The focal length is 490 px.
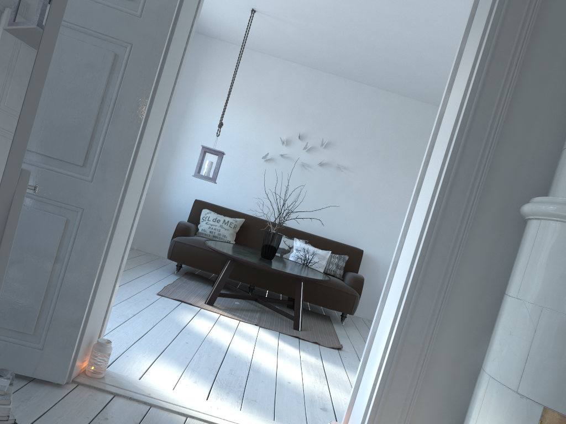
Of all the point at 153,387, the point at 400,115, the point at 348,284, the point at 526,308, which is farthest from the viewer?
the point at 400,115

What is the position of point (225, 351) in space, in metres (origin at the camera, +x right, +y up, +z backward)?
(-0.38, -0.87, -3.25)

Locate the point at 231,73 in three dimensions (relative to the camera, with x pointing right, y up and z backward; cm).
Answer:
(-64, 185, -611)

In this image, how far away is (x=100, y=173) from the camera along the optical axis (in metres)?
2.06

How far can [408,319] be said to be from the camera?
6.93 feet

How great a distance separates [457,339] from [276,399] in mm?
1066

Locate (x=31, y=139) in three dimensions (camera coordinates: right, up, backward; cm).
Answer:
(-103, 33, -201)

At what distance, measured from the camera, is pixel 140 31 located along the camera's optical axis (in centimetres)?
204

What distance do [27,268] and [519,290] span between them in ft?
6.46

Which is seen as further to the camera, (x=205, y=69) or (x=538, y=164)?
(x=205, y=69)

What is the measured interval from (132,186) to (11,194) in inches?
29.9

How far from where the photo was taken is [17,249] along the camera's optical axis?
6.66 ft

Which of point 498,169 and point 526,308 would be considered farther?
point 498,169

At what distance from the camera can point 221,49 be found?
6.11 meters

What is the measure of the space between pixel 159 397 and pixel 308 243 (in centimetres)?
376

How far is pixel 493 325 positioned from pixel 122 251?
1738mm

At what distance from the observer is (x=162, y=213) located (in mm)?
6147

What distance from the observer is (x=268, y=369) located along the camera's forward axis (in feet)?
10.4

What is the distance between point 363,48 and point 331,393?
344cm

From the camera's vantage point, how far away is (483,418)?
1841mm

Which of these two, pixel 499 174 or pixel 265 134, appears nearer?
pixel 499 174

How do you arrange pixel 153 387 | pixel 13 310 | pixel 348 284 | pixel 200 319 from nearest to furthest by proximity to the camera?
pixel 13 310, pixel 153 387, pixel 200 319, pixel 348 284

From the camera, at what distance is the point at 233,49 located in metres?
6.10
